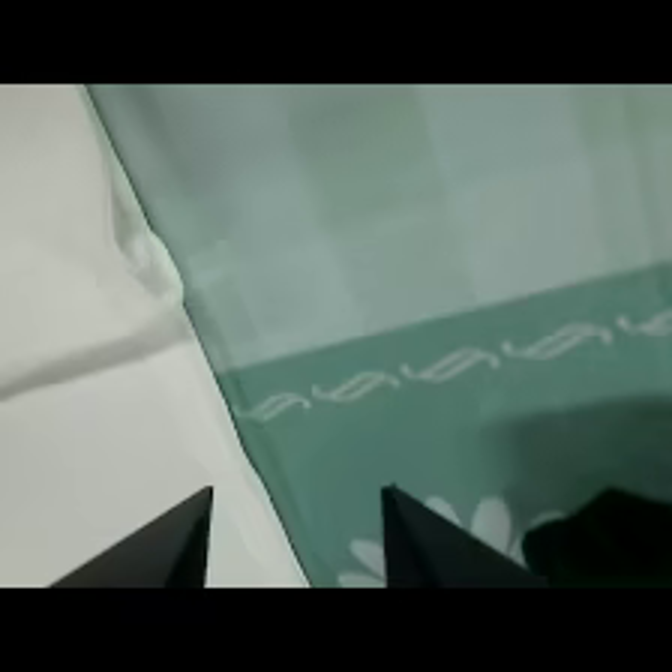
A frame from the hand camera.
1. the depth at the spot at (x=424, y=460)?
approx. 0.258 m
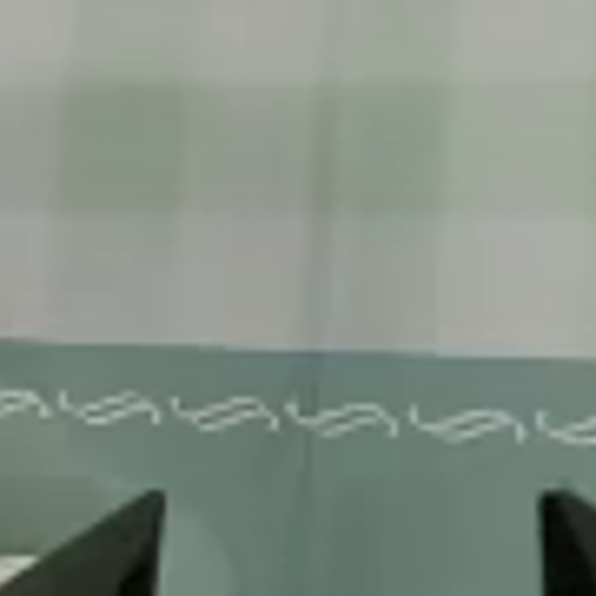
2. the depth at the spot at (x=519, y=96)?
approx. 0.421 m
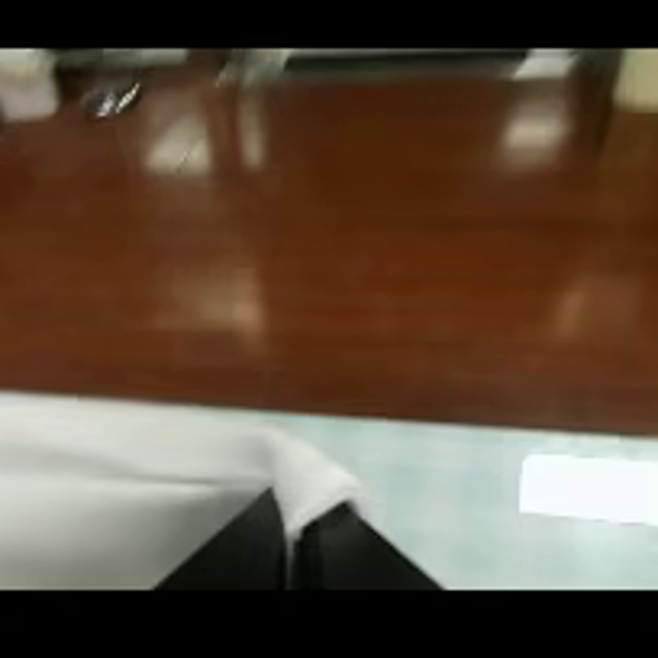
3. the depth at the spot at (x=356, y=533)?
approx. 0.157 m
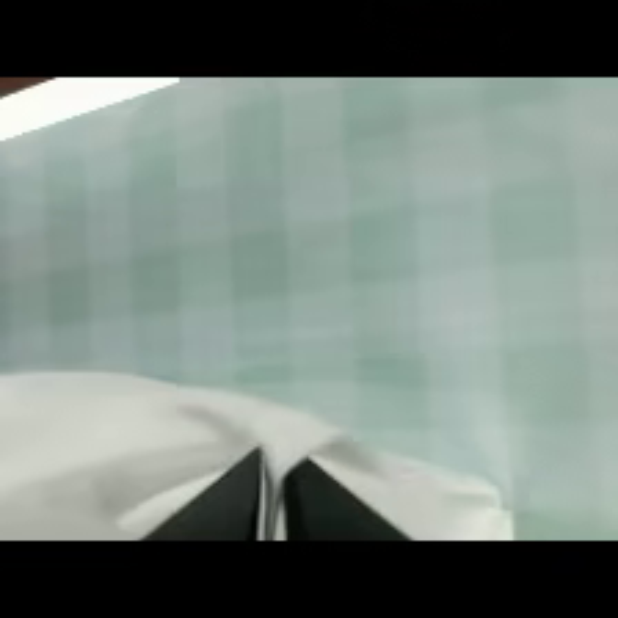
4. the depth at the spot at (x=183, y=136)?
approx. 0.428 m
